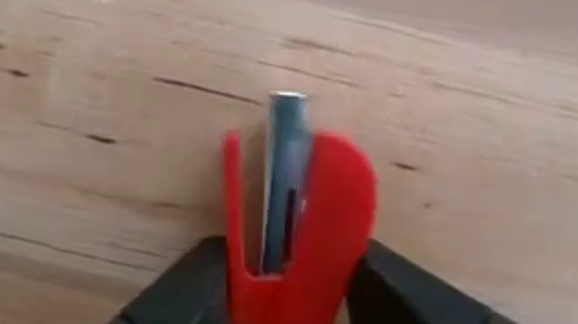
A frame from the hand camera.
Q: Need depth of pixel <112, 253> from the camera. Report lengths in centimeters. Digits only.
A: 10.5
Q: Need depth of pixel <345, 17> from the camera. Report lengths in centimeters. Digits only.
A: 11.3
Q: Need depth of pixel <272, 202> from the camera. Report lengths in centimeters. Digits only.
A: 10.2
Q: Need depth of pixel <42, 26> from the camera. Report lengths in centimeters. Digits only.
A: 10.2
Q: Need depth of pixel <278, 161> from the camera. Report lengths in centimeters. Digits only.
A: 10.2
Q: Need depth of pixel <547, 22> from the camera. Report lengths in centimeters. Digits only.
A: 12.1
